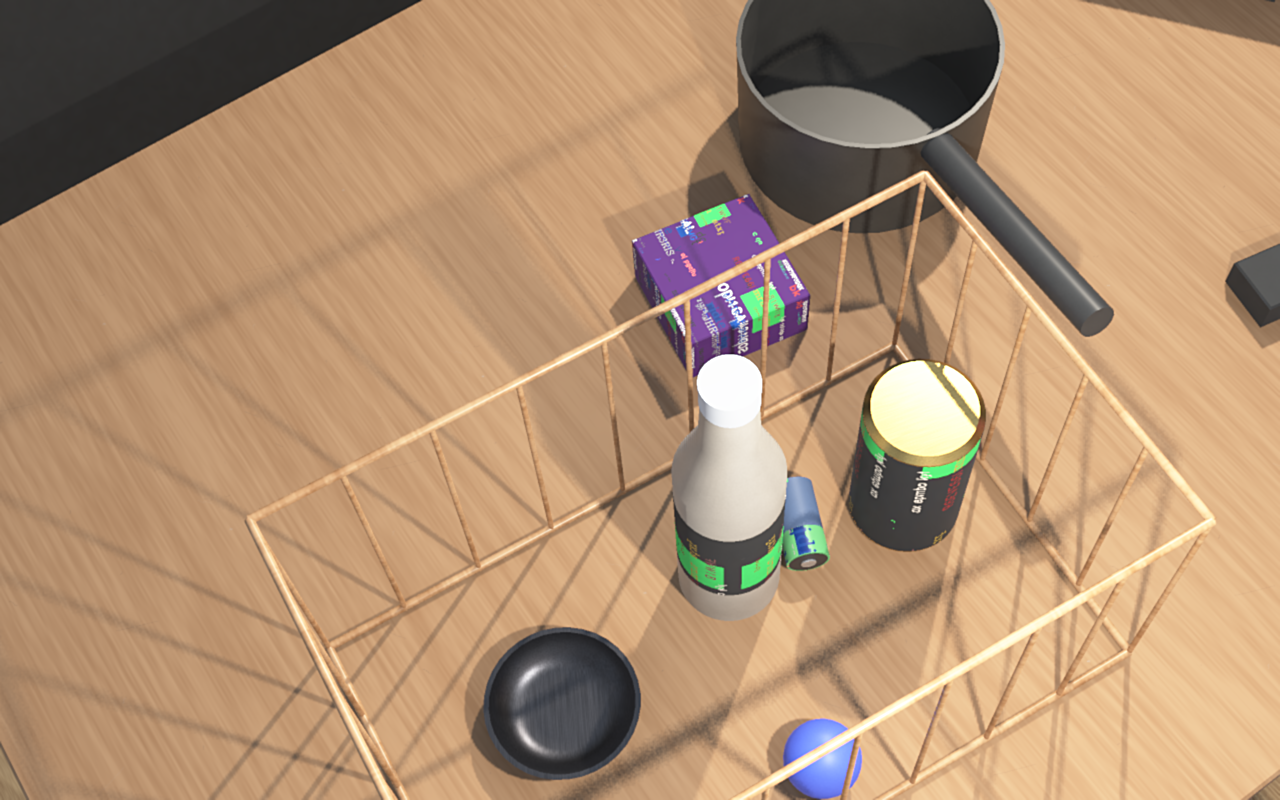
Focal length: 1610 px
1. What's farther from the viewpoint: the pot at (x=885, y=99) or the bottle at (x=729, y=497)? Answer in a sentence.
The pot is the farther one.
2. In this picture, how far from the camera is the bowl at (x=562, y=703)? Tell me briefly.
Around 0.916 m.
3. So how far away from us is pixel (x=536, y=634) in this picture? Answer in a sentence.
The depth is 0.920 m.
